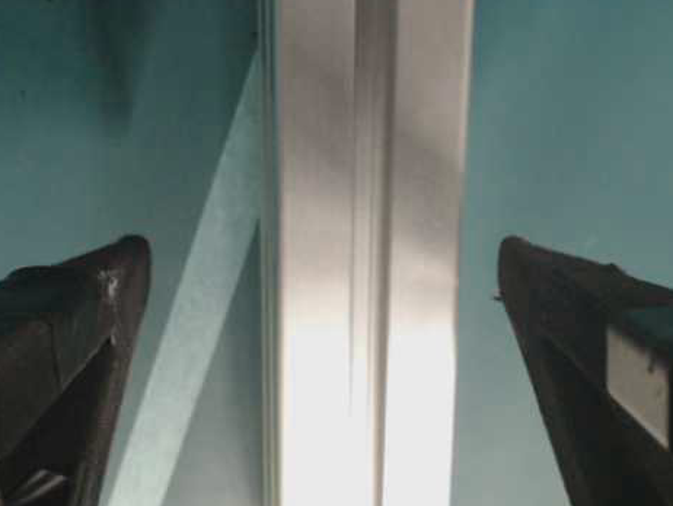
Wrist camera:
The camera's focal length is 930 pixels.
the rail at (366, 235) z distance from camera	6.5 in
the surface at (576, 3) z distance from camera	7.8 in
the strip at (193, 352) to the rail at (366, 235) dist	2.7 in
